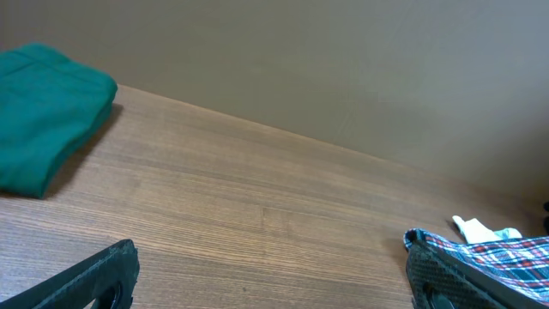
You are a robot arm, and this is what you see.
(1) In the left-right direction, how far is the green cloth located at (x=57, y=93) from the fingers (cm)? Just the number. Count right as positive.
Solution: -29.1
(2) Measured only along the gripper's pointing direction, how far away from the fingertips is the green cloth (cm)? Just the number.
Solution: 29.6
